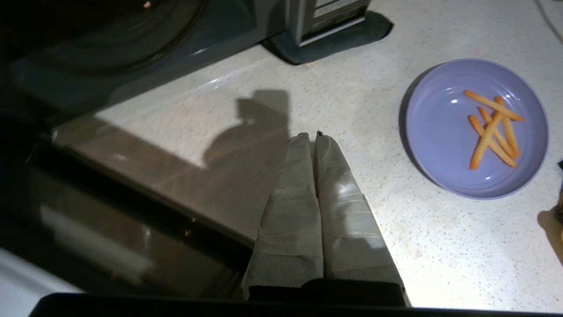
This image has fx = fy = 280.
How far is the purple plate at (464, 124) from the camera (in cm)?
38.1
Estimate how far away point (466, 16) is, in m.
0.418
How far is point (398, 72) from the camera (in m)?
0.407
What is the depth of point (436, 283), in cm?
37.7
